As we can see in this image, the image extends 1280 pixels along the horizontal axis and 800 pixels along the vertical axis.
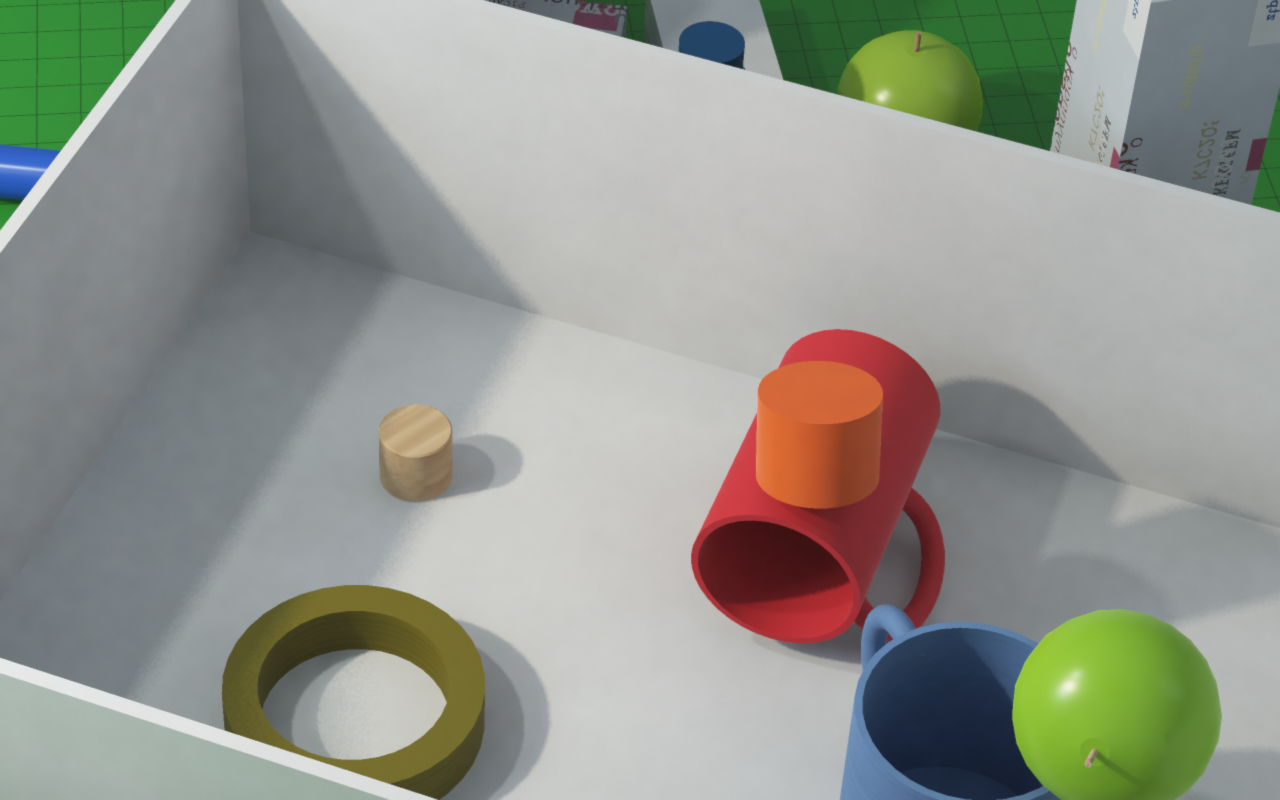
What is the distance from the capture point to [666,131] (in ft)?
4.46

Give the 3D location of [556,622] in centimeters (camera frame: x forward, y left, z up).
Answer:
(133.4, 3.5, -9.2)

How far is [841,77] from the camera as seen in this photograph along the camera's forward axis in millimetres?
1535

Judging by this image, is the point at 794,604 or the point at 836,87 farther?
the point at 836,87

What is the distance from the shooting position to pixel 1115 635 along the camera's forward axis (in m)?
1.13

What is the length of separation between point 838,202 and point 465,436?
19.5 centimetres

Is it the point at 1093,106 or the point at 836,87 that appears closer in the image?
the point at 1093,106

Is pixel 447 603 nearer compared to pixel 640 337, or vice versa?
pixel 447 603

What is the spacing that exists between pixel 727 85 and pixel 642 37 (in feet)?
0.94

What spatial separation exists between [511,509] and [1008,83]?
0.38m

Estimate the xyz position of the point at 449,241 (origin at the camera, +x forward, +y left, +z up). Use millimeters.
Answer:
(1450, 86, 71)

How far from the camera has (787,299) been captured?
4.594ft

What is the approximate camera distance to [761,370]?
143.5 centimetres

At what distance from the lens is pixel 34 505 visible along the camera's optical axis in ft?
4.38

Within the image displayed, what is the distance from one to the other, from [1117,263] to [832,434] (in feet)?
0.53

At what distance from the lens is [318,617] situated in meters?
1.30

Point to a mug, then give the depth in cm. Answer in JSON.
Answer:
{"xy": [937, 713], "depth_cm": 126.0}

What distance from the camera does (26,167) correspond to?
148.5 cm
